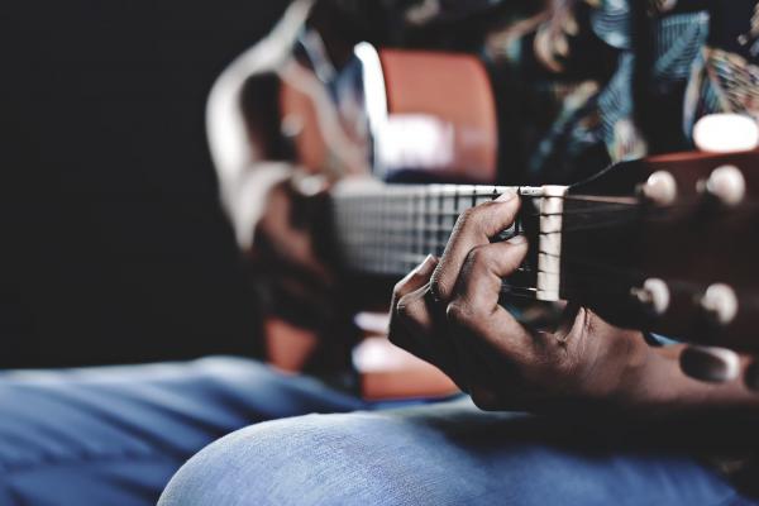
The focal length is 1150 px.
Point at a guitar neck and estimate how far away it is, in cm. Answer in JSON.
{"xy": [415, 222], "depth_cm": 63.1}
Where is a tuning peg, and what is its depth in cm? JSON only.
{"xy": [710, 363], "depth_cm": 41.7}
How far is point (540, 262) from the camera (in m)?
0.478
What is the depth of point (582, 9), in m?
0.636
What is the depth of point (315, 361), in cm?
82.2
